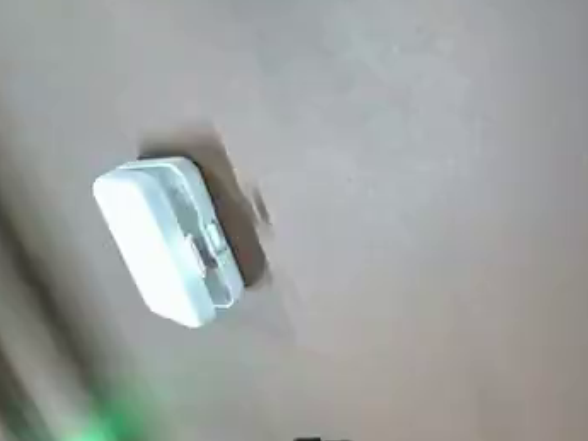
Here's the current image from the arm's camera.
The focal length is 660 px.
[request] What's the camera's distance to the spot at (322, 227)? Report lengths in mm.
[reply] 402 mm
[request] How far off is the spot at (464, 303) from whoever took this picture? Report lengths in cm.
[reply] 36.6 cm
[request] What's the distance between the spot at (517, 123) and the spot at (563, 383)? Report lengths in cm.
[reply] 15.5 cm
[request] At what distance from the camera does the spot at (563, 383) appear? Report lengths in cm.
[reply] 35.3 cm
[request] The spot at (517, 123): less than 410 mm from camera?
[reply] Yep
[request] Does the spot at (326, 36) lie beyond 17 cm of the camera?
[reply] Yep
